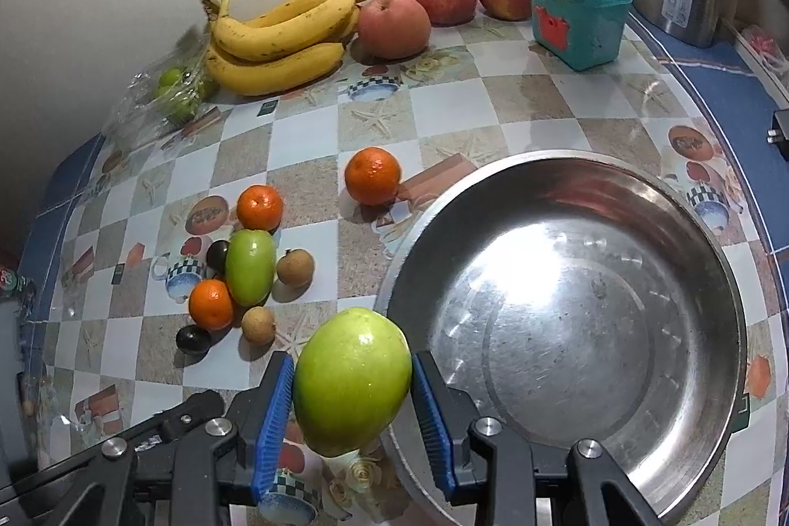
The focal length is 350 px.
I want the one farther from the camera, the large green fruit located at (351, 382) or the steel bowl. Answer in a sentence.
The steel bowl is further away.
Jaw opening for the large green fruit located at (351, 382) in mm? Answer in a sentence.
My estimate is 37 mm.
